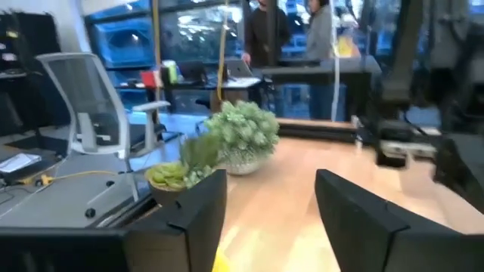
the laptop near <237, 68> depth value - 235.6 centimetres
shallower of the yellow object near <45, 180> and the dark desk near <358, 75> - the dark desk
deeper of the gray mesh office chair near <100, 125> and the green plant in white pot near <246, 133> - the gray mesh office chair
